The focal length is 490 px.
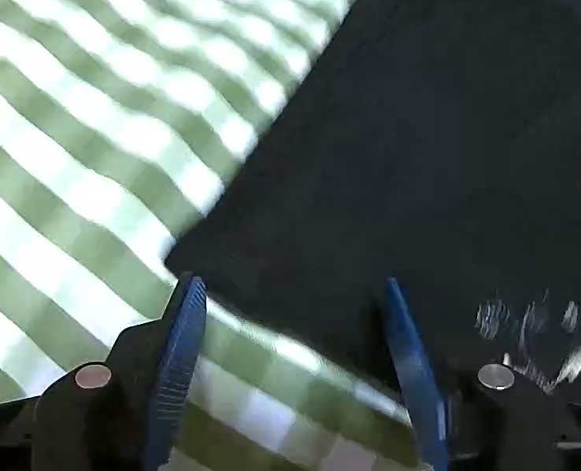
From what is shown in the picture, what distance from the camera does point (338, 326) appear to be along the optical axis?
0.146 metres

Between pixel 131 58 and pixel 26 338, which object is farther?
pixel 131 58

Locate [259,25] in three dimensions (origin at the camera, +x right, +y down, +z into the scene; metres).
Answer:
(-0.014, -0.093, 0.201)

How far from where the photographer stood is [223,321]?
0.460 ft

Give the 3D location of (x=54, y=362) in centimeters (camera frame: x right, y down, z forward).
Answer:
(-6.5, 3.7, 12.1)

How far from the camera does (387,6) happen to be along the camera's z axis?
22.5 cm

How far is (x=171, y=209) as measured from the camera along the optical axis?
0.150 metres

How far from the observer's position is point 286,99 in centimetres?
18.5

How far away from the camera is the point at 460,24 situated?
22.2 centimetres

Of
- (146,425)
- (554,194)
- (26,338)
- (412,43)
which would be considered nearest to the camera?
(146,425)

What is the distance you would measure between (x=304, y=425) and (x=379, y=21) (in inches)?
7.29

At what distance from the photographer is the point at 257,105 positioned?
0.178 meters

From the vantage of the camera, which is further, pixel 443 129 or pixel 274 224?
pixel 443 129

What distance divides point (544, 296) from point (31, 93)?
202mm

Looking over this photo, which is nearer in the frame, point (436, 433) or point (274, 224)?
point (436, 433)

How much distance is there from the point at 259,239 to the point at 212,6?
0.116 metres

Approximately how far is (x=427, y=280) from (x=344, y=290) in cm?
3.1

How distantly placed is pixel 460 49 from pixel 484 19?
3.5 centimetres

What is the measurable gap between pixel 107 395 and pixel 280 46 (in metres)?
0.167

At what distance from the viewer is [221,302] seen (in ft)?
0.466

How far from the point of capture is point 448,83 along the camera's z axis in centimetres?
20.2

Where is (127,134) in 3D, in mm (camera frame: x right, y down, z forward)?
(-55, -33, 155)

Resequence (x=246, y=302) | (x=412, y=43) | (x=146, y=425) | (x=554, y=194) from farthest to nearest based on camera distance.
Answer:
(x=412, y=43) > (x=554, y=194) > (x=246, y=302) > (x=146, y=425)
